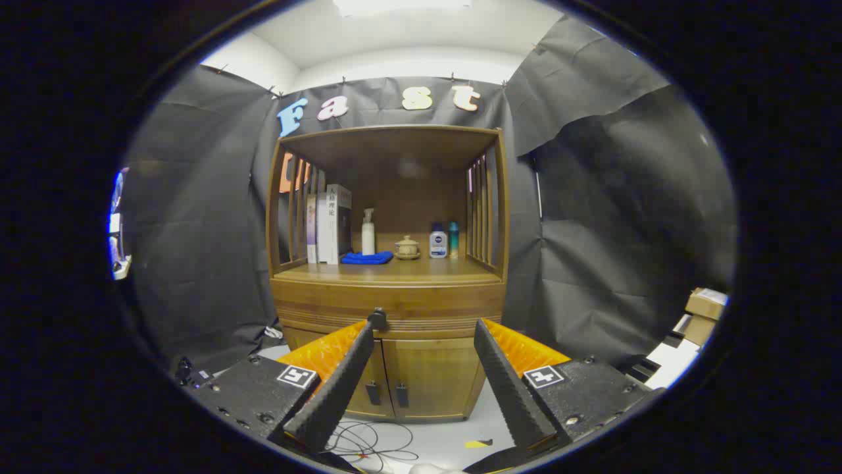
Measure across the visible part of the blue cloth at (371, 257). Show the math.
Real size ≈ 15.6 cm
Endpoints: (341, 259), (392, 257)
Size in pixels = sqrt((392 - 341)^2 + (259 - 257)^2) = 51 px
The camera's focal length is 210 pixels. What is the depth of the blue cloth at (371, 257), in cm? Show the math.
Depth = focal length * real size / size in pixels = 210 * 15.6 / 51 = 64.2 cm
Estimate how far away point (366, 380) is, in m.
0.412
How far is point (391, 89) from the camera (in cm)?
97.7
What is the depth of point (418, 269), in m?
0.546
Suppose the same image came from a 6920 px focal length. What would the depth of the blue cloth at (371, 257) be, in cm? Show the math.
Depth = focal length * real size / size in pixels = 6920 * 15.6 / 51 = 2116.7 cm
